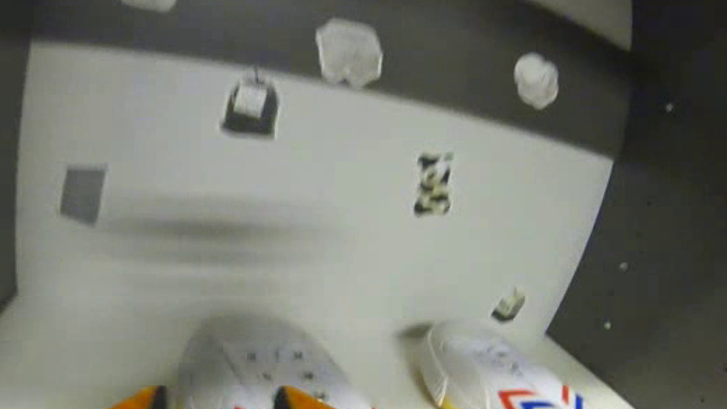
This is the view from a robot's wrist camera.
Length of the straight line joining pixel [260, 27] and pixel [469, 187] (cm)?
22.7 cm
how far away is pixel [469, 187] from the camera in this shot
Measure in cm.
38.5 cm
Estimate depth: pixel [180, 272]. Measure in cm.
32.7 cm
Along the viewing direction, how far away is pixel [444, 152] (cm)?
36.6 cm
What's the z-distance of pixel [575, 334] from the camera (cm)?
41.2 cm
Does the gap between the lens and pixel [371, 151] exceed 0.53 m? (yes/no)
No
